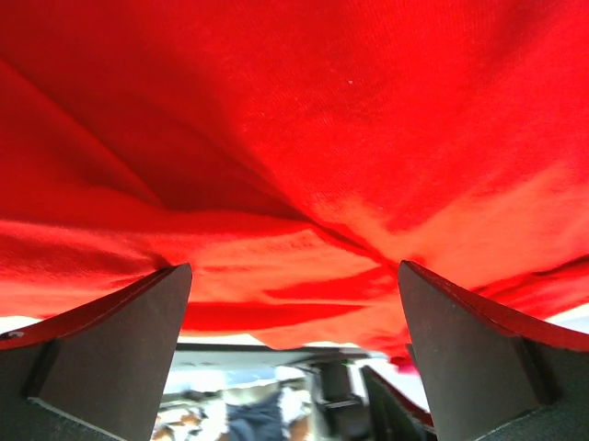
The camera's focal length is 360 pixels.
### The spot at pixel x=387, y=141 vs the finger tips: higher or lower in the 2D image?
In the 2D image, the spot at pixel x=387, y=141 appears higher than the finger tips.

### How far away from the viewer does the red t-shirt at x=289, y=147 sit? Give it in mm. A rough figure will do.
That's 98 mm.

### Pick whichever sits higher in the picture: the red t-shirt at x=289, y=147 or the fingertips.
The red t-shirt at x=289, y=147 is higher in the picture.

